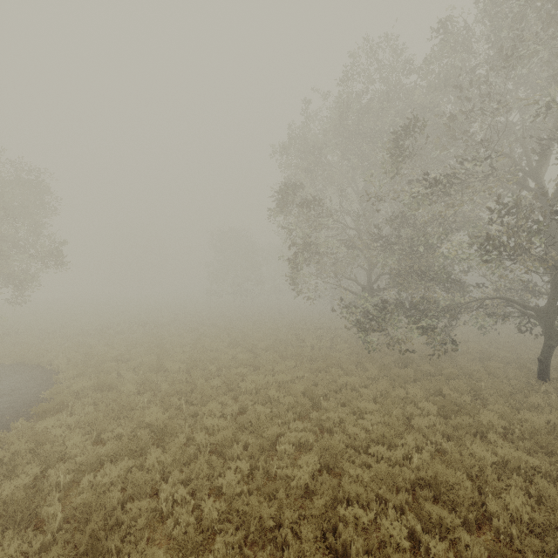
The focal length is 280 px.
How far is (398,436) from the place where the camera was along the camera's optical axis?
8078mm

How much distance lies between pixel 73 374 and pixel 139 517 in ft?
30.4

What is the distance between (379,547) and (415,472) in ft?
6.58

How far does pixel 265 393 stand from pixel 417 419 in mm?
4872

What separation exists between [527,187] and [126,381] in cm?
1808

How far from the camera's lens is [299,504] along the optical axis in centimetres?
522

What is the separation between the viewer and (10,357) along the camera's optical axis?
1454cm

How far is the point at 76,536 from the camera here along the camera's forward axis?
166 inches

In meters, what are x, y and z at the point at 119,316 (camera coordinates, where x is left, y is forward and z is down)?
(15.55, 27.11, 3.69)

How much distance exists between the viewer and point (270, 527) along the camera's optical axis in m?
4.94

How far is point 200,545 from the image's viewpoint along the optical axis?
4.54m

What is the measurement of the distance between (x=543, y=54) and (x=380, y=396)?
41.2ft

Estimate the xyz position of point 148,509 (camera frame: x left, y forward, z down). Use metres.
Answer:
(2.37, 5.06, 4.18)

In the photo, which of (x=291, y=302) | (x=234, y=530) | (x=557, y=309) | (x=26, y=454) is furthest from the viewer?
(x=291, y=302)

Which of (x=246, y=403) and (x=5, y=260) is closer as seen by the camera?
(x=246, y=403)

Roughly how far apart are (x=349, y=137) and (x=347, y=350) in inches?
491

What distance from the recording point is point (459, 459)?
20.5ft

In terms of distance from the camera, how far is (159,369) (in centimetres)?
1264

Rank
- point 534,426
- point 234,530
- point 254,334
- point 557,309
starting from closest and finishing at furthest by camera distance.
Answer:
point 234,530
point 534,426
point 557,309
point 254,334

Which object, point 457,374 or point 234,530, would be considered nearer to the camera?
point 234,530

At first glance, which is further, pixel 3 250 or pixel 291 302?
pixel 291 302
